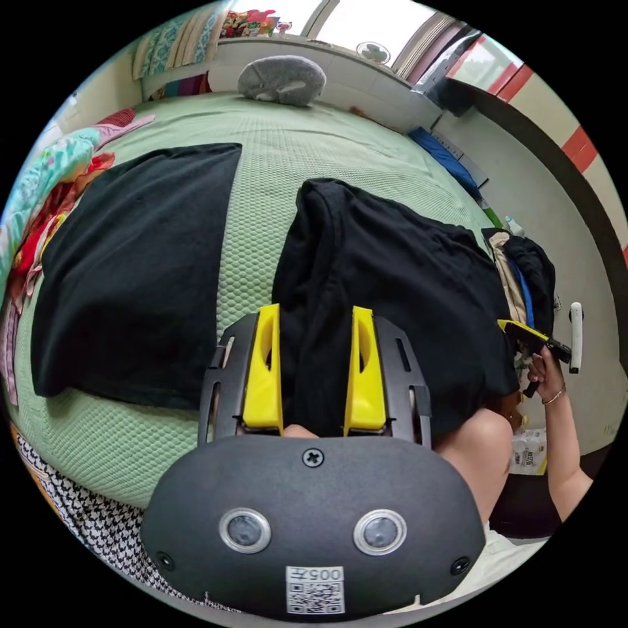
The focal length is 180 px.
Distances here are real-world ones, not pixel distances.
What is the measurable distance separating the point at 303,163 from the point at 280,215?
16.8 cm

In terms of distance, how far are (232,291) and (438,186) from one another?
0.800 meters

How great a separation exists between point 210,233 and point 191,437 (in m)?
0.200

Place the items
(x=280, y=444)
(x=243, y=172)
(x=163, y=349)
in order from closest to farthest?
(x=280, y=444)
(x=163, y=349)
(x=243, y=172)

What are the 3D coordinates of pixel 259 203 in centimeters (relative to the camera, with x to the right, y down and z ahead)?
(-7.8, -15.5, 21.1)

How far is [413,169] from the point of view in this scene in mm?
471

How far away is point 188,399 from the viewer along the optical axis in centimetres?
12.5

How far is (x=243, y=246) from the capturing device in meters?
0.186

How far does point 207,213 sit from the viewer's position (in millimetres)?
161

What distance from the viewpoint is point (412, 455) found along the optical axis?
4.9cm

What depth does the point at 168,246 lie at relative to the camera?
132 mm

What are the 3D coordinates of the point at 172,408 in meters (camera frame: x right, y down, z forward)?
(-0.135, 0.083, 0.127)

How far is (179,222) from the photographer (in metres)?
0.144

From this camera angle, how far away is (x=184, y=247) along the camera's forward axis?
5.47 inches

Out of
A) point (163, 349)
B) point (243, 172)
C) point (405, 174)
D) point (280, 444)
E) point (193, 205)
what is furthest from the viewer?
point (405, 174)

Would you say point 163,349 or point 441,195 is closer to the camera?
point 163,349

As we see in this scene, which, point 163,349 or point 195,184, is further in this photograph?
point 195,184

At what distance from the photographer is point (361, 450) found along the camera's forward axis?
0.052 meters

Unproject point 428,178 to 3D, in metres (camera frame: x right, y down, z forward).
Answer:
(0.415, -0.528, 0.491)

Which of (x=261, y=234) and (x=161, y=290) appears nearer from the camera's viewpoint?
(x=161, y=290)

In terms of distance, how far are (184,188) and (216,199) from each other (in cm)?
5.4

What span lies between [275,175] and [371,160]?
1.077 feet

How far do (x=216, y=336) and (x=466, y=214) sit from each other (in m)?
0.841
